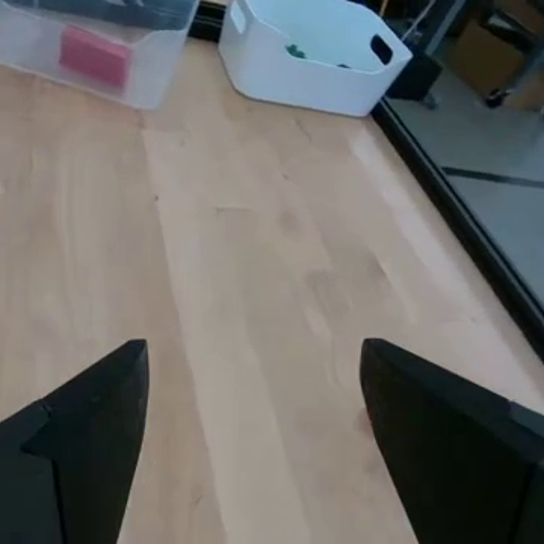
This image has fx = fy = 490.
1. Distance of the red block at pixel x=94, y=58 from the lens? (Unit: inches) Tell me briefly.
The red block at pixel x=94, y=58 lies at roughly 16.3 in from the camera.
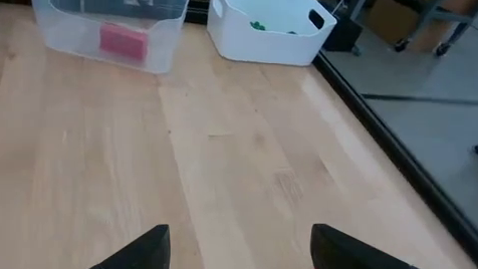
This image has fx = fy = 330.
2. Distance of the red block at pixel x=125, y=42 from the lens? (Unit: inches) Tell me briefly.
The red block at pixel x=125, y=42 lies at roughly 16.3 in from the camera.
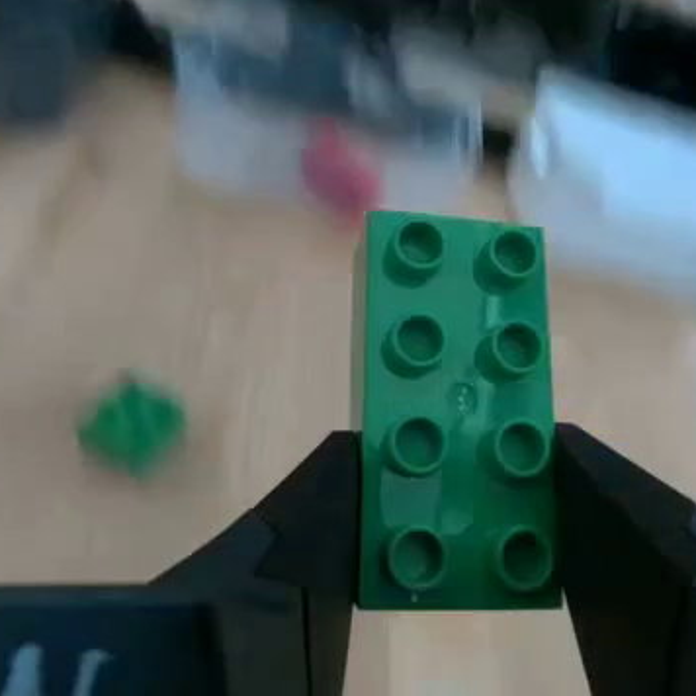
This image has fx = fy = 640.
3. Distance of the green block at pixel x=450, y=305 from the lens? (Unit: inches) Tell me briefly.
The green block at pixel x=450, y=305 lies at roughly 4.1 in from the camera.
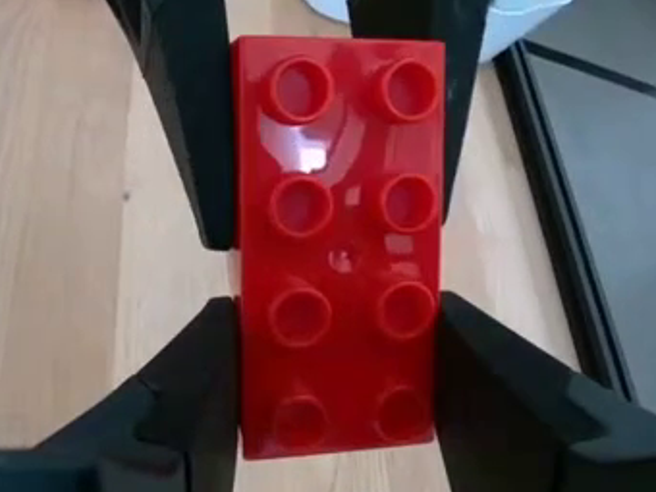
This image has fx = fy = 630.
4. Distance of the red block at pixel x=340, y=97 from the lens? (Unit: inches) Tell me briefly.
The red block at pixel x=340, y=97 lies at roughly 3.5 in from the camera.
